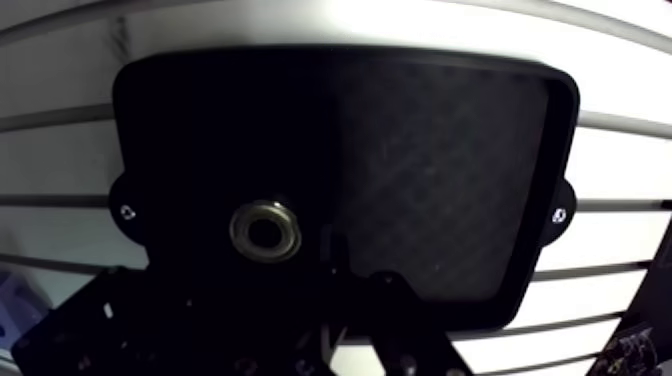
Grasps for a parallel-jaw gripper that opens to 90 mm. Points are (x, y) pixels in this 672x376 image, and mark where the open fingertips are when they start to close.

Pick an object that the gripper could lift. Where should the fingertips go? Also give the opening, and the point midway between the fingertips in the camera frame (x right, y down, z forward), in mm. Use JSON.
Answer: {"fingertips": [[395, 90], [423, 15]], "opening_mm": 33, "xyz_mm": [31, -58, 143]}

